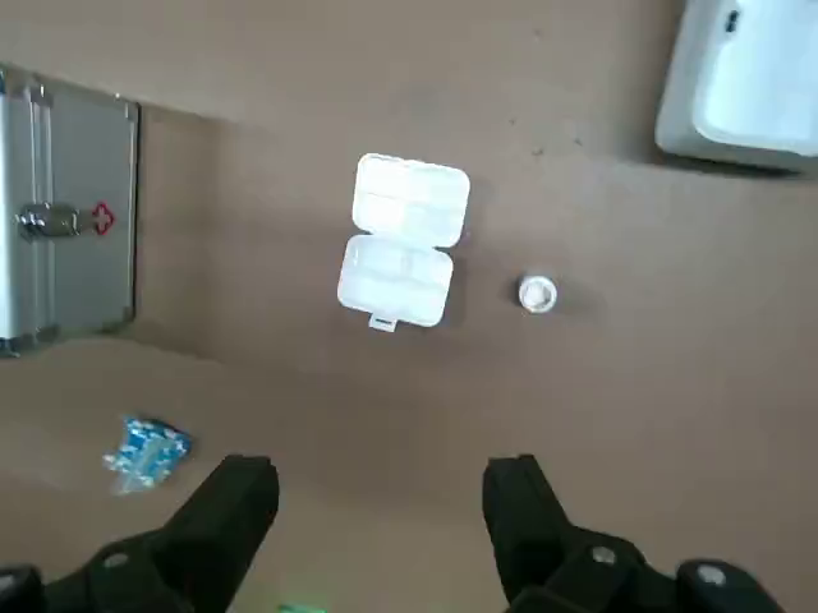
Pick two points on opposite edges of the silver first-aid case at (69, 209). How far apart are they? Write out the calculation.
True size ≈ 23.6 cm
Edges: (69, 84), (69, 335)
Size in pixels = 335 - 84 = 251 px
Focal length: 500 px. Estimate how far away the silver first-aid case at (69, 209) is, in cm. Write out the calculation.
Distance = focal length * true size / size in pixels = 500 * 23.6 / 251 = 47.0 cm
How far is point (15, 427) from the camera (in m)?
0.659
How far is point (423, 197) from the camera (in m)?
0.470
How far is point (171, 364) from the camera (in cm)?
58.9
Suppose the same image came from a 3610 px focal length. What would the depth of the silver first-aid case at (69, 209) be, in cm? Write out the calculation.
Distance = focal length * true size / size in pixels = 3610 * 23.6 / 251 = 339.4 cm
